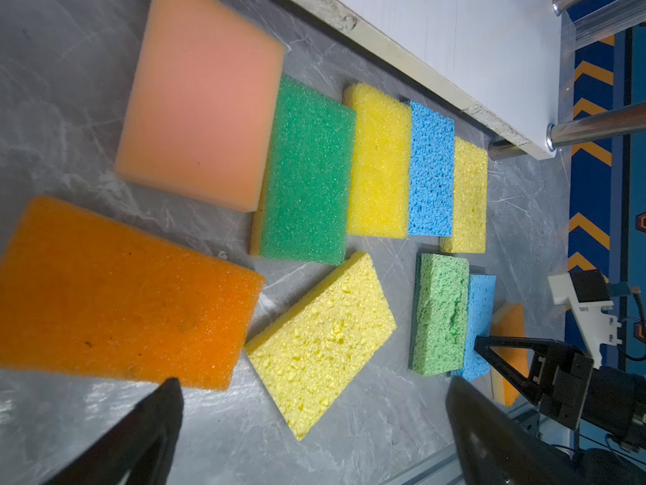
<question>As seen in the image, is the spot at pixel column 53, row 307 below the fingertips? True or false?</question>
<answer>false</answer>
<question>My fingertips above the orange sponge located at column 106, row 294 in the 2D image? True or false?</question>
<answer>false</answer>
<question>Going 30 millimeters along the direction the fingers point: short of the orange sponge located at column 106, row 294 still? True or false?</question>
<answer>true</answer>
